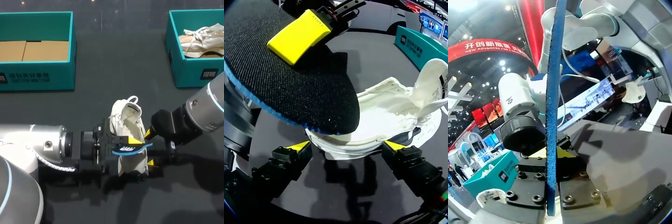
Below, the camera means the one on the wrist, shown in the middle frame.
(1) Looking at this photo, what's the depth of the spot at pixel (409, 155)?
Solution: 5.8 centimeters
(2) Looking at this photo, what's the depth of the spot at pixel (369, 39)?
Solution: 48.2 centimeters
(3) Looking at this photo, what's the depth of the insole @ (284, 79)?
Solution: 4.1 centimeters
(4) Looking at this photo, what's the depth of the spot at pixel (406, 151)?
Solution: 6.3 centimeters
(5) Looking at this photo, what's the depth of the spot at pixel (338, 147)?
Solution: 10.7 centimeters
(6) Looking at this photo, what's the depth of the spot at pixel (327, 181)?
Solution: 15.4 centimeters
